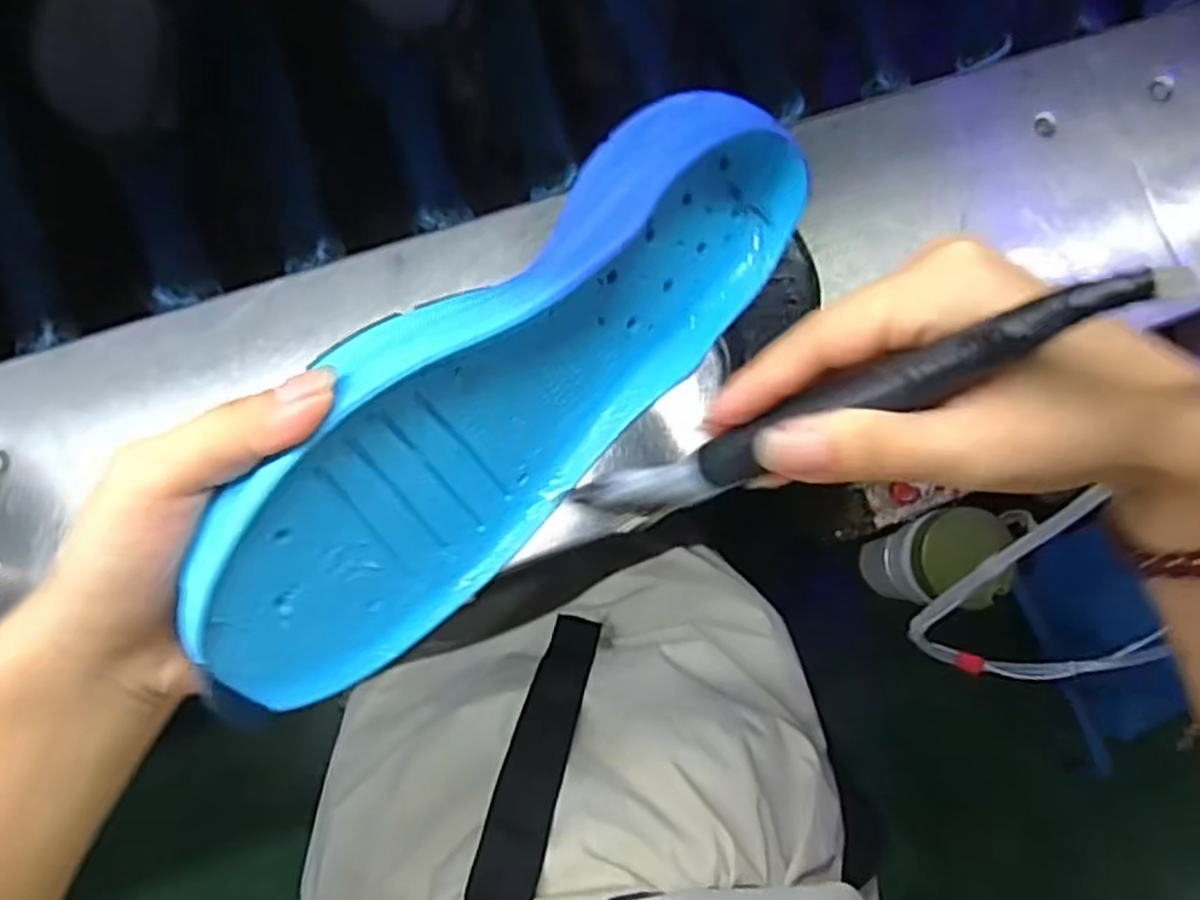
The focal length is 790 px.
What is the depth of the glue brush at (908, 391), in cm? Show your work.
Edges: (597, 509), (1172, 273)
Real size across the view ≈ 17.1 cm
Size in pixels = √((1172 - 597)² + (509 - 273)²) = 622 px
Depth = focal length × real size / size in pixels = 790 × 17.1 / 622 = 21.7 cm
